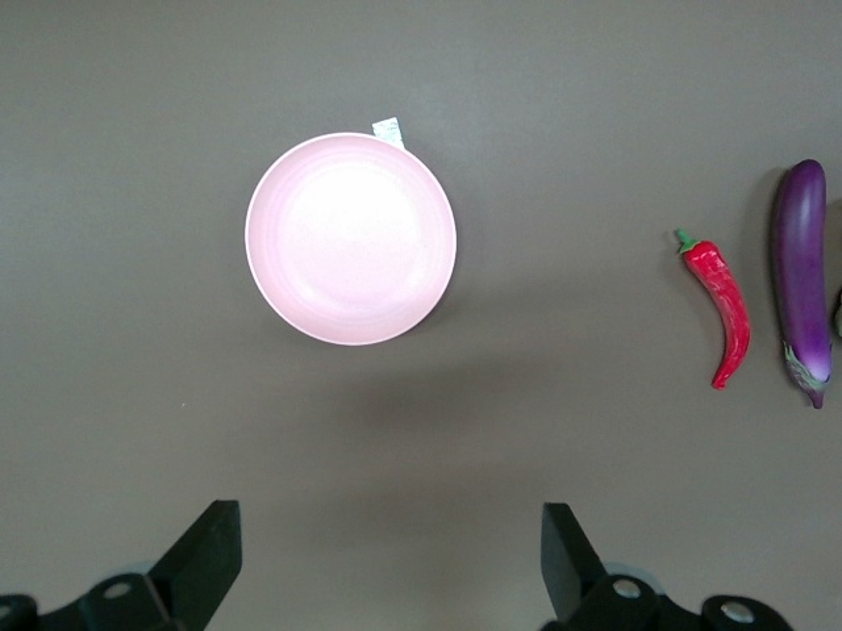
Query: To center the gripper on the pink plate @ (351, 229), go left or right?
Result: left
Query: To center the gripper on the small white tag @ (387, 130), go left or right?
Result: left
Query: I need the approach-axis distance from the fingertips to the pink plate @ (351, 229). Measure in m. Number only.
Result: 0.341
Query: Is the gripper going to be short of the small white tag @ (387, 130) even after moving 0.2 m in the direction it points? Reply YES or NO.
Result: YES
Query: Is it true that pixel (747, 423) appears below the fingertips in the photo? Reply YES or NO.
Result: NO
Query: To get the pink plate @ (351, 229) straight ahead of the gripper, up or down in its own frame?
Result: up
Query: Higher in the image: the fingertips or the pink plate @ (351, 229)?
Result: the pink plate @ (351, 229)
